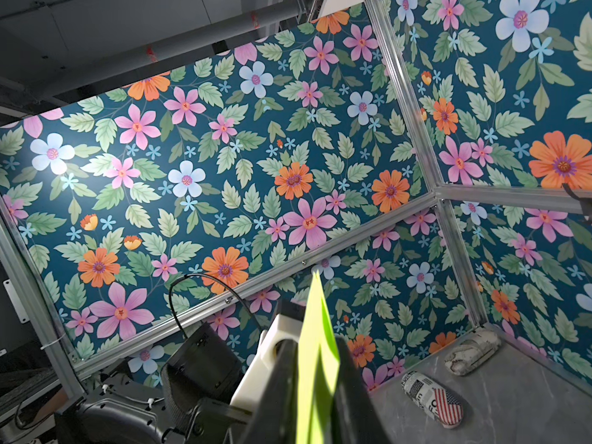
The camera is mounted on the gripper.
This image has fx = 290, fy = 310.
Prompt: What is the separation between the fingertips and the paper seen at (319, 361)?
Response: Approximately 1.7 cm

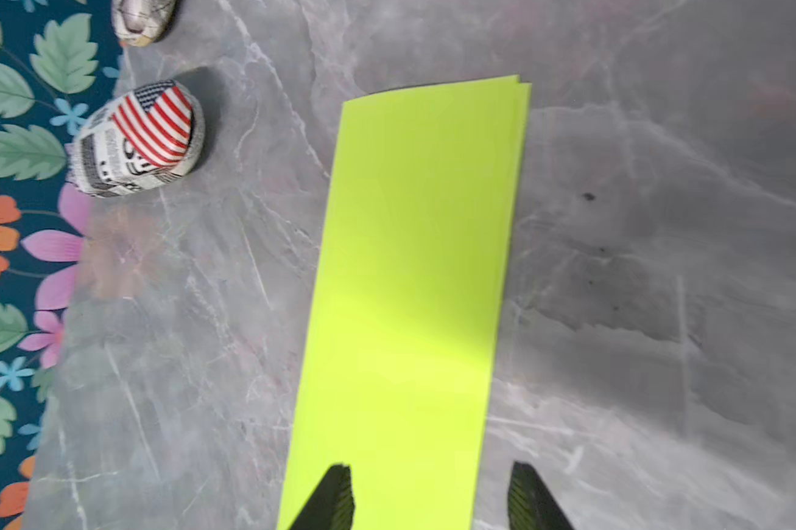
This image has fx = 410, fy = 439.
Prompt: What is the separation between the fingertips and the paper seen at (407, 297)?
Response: Approximately 10.5 cm

